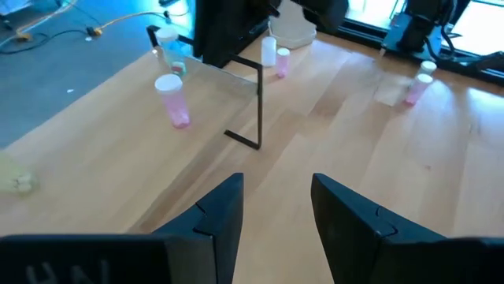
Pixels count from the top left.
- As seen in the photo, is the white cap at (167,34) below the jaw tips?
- no
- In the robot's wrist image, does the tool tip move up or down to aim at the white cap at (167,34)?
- up
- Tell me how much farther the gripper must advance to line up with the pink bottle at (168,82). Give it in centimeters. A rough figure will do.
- 18 cm
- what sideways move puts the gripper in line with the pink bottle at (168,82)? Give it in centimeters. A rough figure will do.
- left by 10 cm
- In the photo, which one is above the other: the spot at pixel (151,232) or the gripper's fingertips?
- the gripper's fingertips
